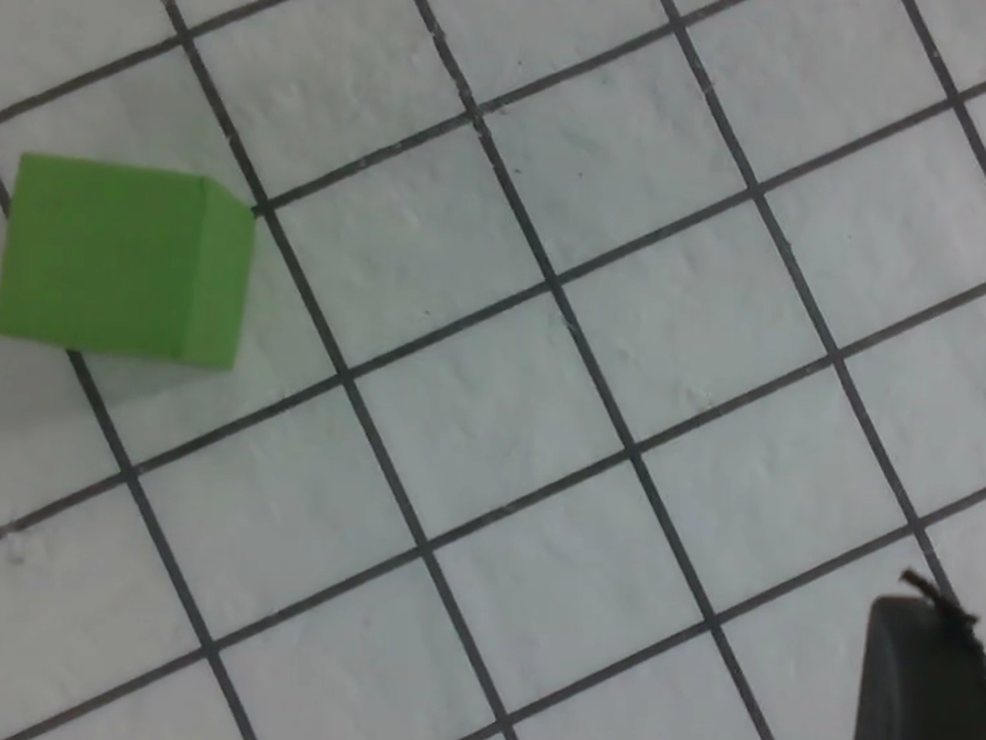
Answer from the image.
> Edge to edge, how wide is the green cube at (127, 238)?
4.5cm
> What's the camera's distance to the green cube at (127, 238)?
22.1cm
